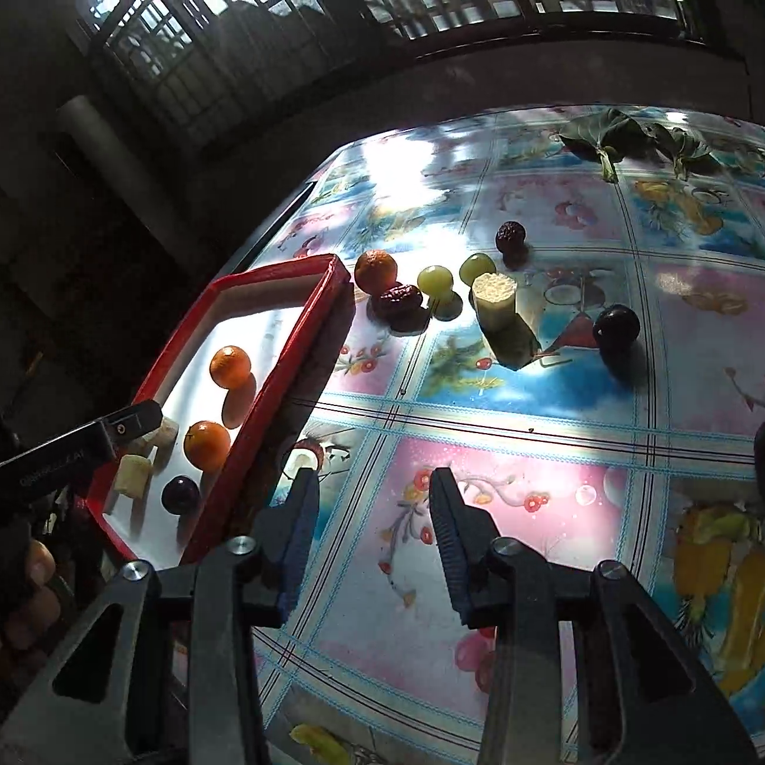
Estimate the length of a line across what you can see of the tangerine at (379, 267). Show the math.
Physical size: about 3.5 cm
Edge pixels: (359, 288), (391, 256)
Apparent size = sqrt((391 - 359)^2 + (288 - 256)^2) = 45 px
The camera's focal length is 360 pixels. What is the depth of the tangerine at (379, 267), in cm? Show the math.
Depth = focal length * physical size / apparent size = 360 * 3.5 / 45 = 28.0 cm
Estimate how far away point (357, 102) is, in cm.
104.4
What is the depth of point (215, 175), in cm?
151.3
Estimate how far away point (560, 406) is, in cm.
16.9
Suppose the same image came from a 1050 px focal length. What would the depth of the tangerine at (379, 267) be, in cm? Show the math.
Depth = focal length * physical size / apparent size = 1050 * 3.5 / 45 = 81.7 cm
